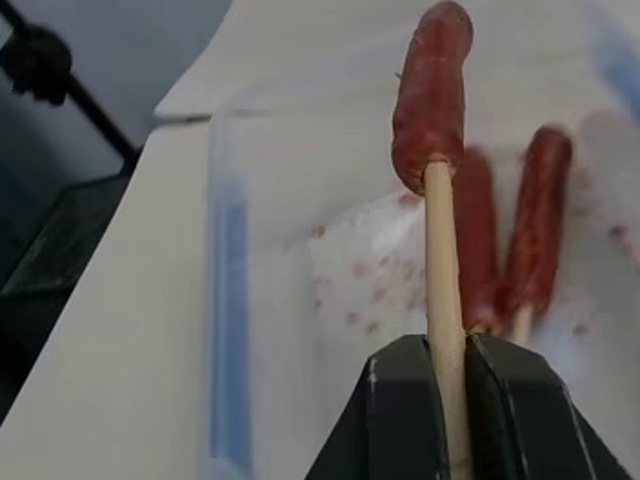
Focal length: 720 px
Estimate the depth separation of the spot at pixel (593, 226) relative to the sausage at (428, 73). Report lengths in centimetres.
10.6 cm
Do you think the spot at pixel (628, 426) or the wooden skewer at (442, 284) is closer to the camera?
The wooden skewer at (442, 284)
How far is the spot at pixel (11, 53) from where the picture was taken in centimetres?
80.3 cm
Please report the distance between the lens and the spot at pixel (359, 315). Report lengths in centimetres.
27.2 cm
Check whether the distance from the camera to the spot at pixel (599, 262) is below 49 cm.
Yep
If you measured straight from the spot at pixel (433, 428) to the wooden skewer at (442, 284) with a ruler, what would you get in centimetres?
3.7 cm
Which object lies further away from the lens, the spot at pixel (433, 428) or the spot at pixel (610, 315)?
The spot at pixel (610, 315)
